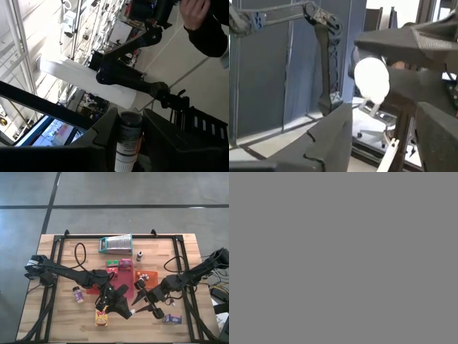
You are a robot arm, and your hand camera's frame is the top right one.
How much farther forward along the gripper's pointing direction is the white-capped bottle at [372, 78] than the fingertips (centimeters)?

1.5

